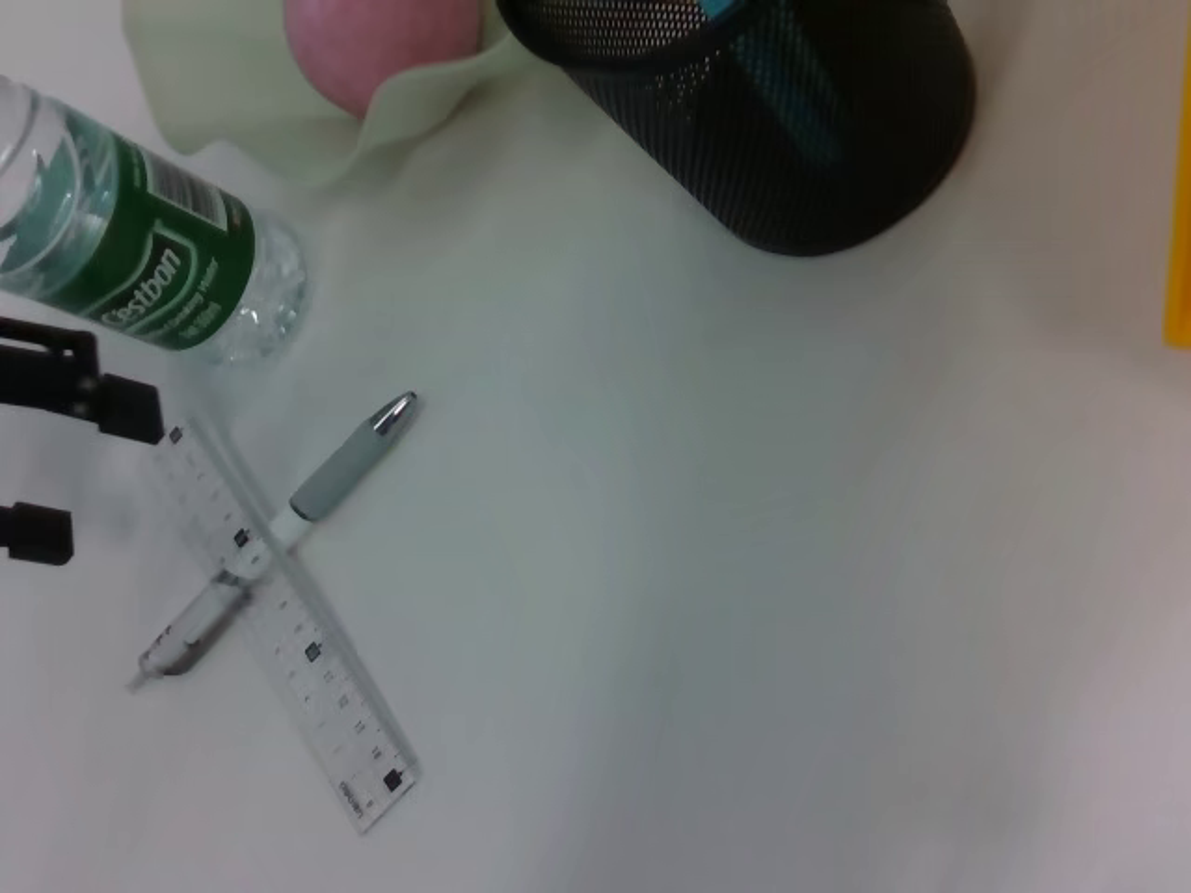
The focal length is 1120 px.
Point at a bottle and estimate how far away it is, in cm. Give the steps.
Position in the image: (118, 240)
Edge pixels: (94, 319), (166, 162)
Size in pixels = sqrt((166 - 94)^2 + (319 - 162)^2) = 173 px
True size ≈ 5.5 cm
Distance = focal length * true size / size in pixels = 1120 * 5.5 / 173 = 35.6 cm
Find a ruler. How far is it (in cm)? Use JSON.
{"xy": [307, 659], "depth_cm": 36.4}
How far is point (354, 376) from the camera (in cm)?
38.4
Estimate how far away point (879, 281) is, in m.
0.295
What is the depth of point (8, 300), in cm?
50.6
